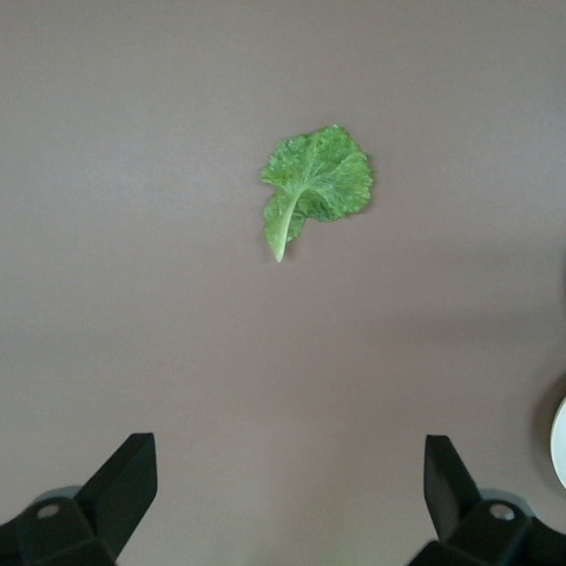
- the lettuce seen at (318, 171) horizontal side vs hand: right
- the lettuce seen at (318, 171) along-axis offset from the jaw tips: 39.8 centimeters
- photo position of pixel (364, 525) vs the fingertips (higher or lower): lower
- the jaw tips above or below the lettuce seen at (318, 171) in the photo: below
